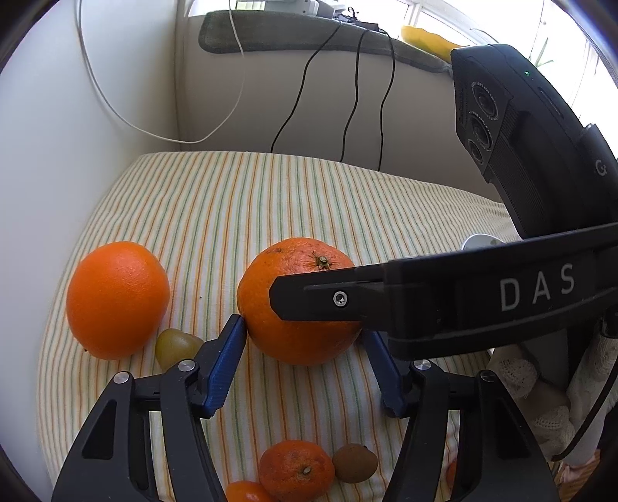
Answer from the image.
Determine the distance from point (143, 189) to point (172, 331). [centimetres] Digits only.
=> 17.3
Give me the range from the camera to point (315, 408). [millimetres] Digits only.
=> 122
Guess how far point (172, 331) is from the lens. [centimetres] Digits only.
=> 11.3
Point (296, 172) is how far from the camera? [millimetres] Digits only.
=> 253
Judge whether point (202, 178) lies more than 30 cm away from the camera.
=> No
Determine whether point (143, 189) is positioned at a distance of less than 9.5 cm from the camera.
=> No
